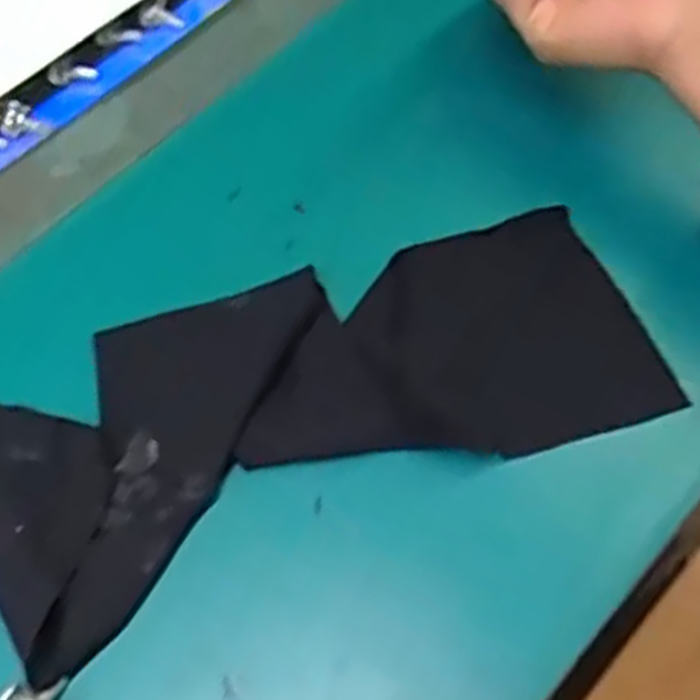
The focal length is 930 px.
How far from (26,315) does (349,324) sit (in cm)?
15.4

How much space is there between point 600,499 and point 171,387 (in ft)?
0.61

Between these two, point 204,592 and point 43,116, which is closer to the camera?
point 204,592

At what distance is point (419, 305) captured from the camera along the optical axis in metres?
0.42

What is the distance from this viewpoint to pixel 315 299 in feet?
1.38

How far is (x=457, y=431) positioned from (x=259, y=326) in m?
0.10

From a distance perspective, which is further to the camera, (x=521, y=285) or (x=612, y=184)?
(x=612, y=184)

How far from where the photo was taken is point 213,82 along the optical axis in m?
0.50

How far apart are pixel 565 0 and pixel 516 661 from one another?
288 millimetres

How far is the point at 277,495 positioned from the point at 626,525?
143mm

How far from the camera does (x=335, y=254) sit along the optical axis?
44.2cm

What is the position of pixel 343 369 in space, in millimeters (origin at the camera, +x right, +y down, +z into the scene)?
(-3, 8, 400)

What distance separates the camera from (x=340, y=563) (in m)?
0.38

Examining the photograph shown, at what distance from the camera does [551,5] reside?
0.42 metres

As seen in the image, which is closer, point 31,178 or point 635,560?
point 635,560

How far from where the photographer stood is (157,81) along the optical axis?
496mm

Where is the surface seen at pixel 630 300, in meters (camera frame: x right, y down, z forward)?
(0.129, -0.023, 0.433)

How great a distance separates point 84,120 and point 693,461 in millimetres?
339

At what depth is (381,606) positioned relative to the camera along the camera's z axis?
372 mm

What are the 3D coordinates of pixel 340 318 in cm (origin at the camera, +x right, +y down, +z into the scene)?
(-0.5, -1.4, 42.0)

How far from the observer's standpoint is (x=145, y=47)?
0.52m

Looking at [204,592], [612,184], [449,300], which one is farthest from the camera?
[612,184]

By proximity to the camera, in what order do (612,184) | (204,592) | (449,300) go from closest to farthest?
(204,592) < (449,300) < (612,184)
